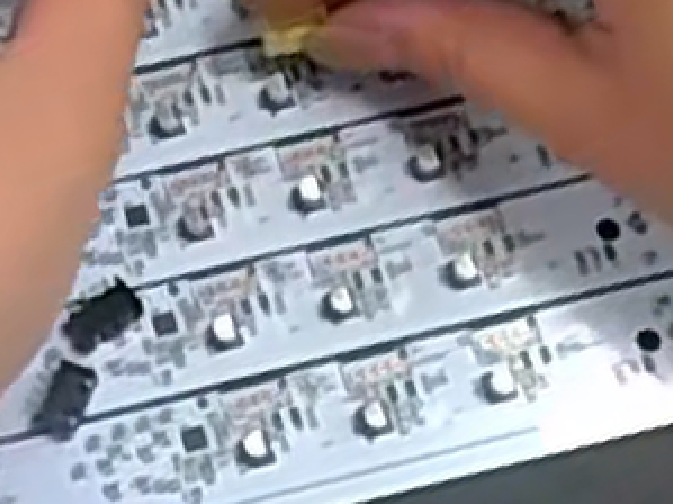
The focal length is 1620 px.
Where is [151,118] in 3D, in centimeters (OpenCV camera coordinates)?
(-3.6, -2.6, 31.6)

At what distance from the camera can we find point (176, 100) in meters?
0.318

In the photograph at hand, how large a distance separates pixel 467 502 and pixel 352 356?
0.110ft

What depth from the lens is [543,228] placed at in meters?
0.315

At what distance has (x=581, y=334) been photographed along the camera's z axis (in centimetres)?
30.9

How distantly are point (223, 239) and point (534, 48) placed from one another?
6.8 centimetres

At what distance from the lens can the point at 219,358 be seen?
30.3 centimetres

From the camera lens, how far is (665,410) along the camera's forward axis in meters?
0.306

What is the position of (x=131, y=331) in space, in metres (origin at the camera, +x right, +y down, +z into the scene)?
(-0.038, 0.015, 0.303)

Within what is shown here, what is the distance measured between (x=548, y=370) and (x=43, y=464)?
0.094 meters

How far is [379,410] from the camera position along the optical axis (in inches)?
11.88

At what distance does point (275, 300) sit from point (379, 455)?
34mm

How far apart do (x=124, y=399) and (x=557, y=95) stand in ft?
0.313

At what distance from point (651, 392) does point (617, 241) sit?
29mm

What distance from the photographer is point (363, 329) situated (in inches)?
12.06

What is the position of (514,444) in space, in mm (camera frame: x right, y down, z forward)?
(32, 35, 302)

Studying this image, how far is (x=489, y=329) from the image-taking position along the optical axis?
30.8 centimetres

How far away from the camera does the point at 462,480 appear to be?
29.9 cm
